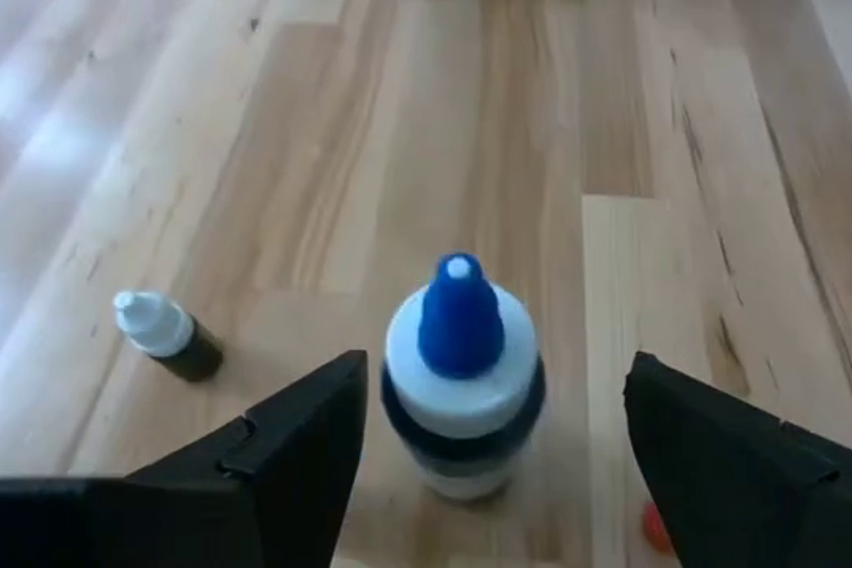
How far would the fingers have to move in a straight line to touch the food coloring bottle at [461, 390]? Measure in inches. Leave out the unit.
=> 0.9
